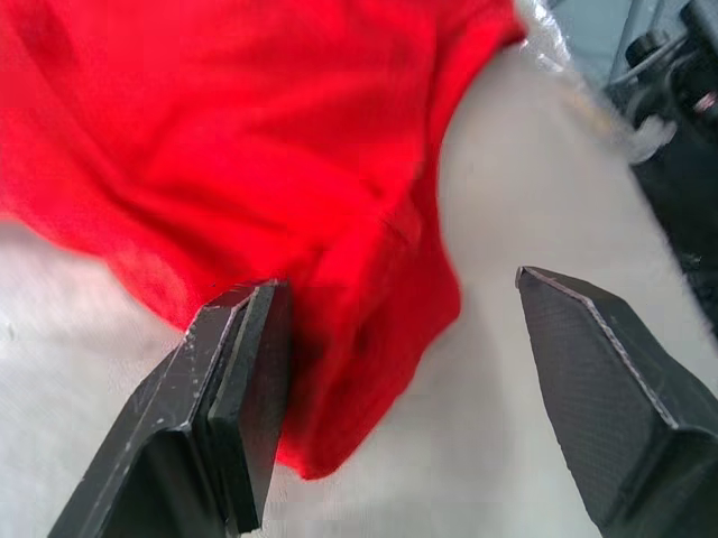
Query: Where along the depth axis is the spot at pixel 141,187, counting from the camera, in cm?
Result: ~10.6 cm.
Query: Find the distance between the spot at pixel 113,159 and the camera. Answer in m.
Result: ~0.107 m.
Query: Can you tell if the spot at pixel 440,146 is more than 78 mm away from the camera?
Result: Yes.
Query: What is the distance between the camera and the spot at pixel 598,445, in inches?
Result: ~2.7 in.
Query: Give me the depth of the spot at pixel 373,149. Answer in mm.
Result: ~120 mm.
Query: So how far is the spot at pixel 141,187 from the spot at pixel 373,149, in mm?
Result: ~59 mm.
